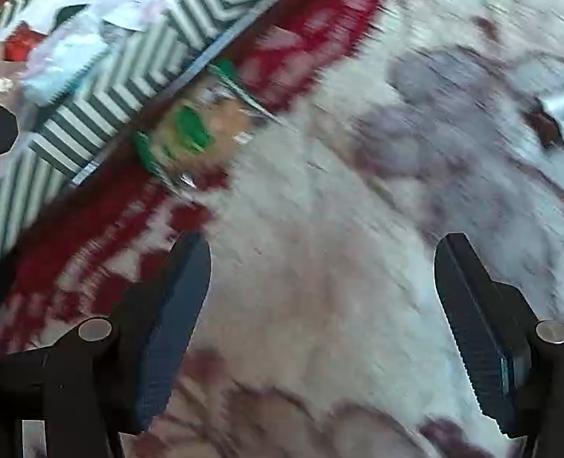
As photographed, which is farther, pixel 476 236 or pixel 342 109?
pixel 342 109

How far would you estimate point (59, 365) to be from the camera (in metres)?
0.07

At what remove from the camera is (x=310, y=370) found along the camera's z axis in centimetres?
17.9

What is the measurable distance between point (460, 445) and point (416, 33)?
200 millimetres

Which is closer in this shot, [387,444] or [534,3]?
[387,444]

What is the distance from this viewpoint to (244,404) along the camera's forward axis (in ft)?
0.60

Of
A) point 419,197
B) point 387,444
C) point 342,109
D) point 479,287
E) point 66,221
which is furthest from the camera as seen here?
point 66,221

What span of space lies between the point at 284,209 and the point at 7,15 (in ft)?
1.09

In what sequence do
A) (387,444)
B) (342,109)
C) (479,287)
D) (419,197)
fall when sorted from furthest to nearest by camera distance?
(342,109) → (419,197) → (387,444) → (479,287)

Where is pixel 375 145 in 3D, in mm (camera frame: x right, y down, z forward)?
(41, -36, 197)

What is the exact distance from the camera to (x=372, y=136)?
0.653ft

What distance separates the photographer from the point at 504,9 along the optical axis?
0.667ft

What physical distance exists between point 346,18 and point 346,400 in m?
0.20

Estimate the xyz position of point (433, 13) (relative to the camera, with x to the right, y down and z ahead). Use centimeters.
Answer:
(8.2, -11.6, 22.0)

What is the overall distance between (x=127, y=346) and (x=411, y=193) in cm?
13.6

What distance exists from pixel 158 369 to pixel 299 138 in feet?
0.52

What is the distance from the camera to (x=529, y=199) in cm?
16.5

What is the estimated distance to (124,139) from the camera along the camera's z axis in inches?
10.02

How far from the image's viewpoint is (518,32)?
19.7cm

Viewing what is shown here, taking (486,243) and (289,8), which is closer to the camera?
(486,243)

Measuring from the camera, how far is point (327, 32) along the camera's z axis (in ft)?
0.80

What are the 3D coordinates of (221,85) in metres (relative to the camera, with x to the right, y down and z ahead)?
(-0.032, -0.072, 0.225)

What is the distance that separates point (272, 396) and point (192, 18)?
0.20m
